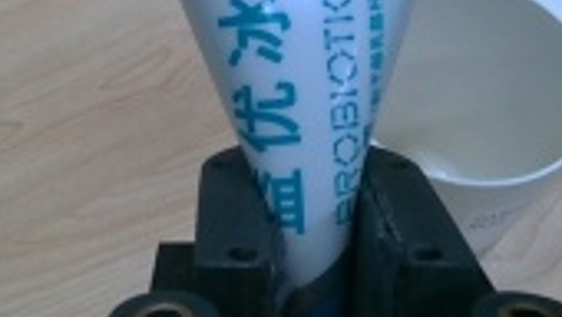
the surface at 335,259 vs the surface at 523,133 nearer:
The surface at 335,259.
the surface at 54,166 z distance from camera:
29 cm.
depth at the surface at 358,255:
9 cm.
measured depth of the surface at 507,170:
25 cm.
